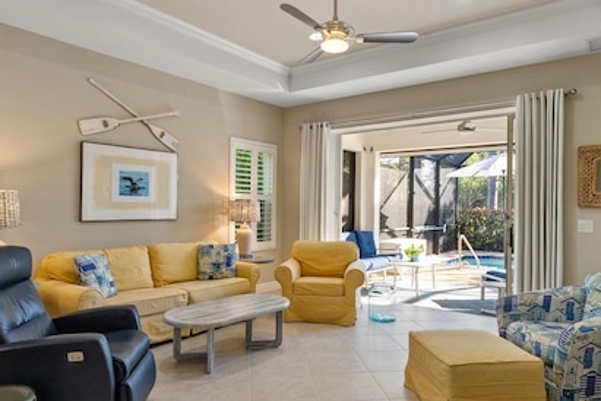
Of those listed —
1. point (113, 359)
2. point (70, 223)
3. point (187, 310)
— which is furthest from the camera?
point (70, 223)

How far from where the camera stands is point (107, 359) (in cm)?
224

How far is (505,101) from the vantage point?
4650mm

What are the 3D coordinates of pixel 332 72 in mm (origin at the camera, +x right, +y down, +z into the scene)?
(403, -1583, 5331)

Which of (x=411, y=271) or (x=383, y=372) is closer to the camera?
(x=383, y=372)

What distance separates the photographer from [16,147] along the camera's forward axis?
3851 millimetres

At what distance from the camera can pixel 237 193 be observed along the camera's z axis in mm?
5914

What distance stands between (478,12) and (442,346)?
3.10m

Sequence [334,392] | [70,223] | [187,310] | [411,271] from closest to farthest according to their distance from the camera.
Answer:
1. [334,392]
2. [187,310]
3. [70,223]
4. [411,271]

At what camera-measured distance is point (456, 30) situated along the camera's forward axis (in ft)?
14.3

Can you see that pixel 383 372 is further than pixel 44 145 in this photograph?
No

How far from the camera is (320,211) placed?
20.1 feet

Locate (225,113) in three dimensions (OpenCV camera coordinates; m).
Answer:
(-0.99, -1.15, 5.74)

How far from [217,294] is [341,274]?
153 centimetres

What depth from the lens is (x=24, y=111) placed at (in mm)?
3910

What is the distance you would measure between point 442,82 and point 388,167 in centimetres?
457

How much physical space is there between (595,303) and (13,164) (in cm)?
486

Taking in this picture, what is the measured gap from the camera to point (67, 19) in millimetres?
3684

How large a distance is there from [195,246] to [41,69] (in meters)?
2.28

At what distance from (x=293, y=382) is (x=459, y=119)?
3620 millimetres

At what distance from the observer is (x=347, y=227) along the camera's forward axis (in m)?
8.74

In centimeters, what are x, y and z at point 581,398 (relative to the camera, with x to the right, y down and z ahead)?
(168, 119, 249)

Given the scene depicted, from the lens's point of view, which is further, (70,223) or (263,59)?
(263,59)
